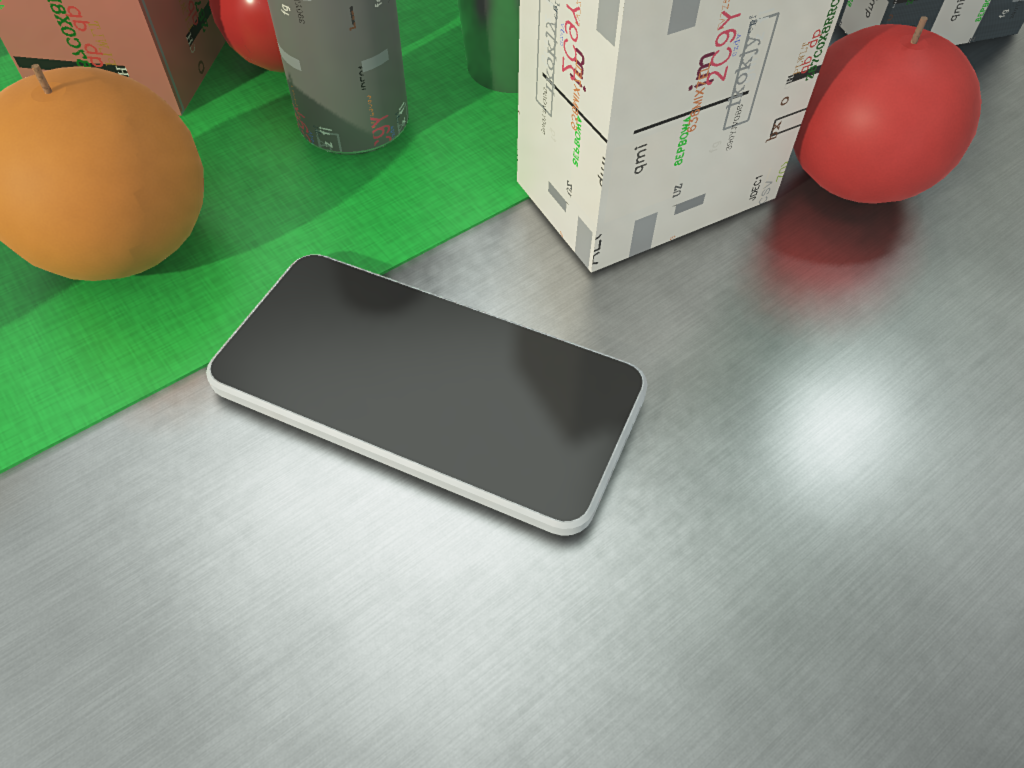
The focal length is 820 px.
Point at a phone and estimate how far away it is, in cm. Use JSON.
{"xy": [435, 390], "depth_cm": 29.8}
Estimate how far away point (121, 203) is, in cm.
29.3
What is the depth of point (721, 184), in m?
0.342
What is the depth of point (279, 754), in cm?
23.5
